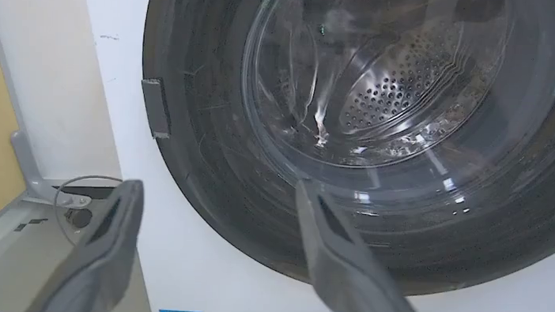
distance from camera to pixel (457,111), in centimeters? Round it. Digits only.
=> 47
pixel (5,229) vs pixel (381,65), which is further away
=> pixel (5,229)
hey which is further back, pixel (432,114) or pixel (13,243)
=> pixel (13,243)
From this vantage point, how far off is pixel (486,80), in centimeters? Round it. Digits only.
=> 45
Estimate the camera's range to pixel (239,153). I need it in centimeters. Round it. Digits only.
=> 44
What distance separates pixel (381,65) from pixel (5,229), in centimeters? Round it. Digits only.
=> 104
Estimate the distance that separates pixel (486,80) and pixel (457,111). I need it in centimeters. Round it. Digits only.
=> 4
